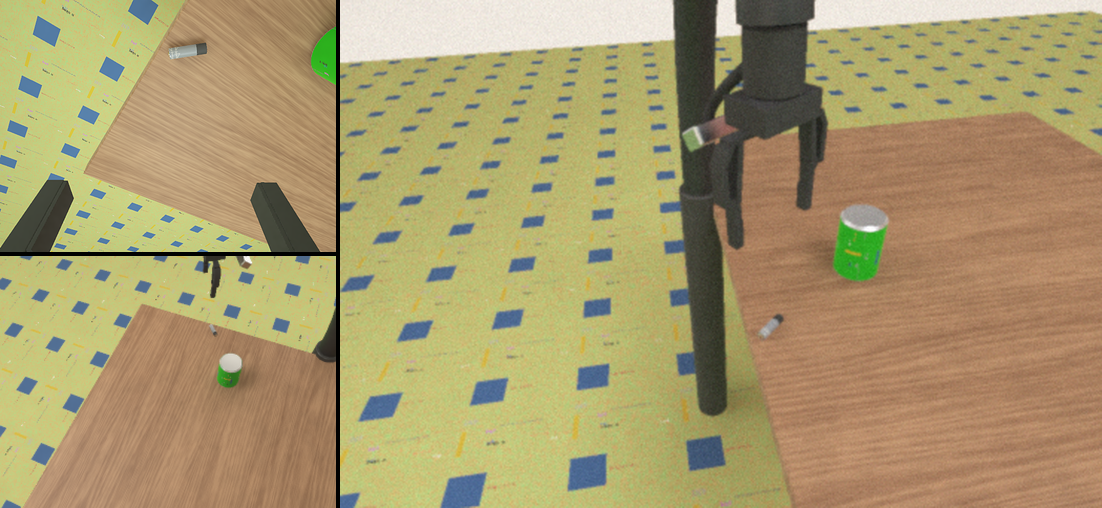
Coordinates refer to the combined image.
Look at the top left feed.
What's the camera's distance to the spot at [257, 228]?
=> Estimated at 54.5 centimetres.
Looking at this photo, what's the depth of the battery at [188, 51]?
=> 26.9 centimetres.
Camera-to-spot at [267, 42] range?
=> Its depth is about 27.8 centimetres.
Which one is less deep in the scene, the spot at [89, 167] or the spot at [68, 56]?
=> That would be the spot at [89, 167].
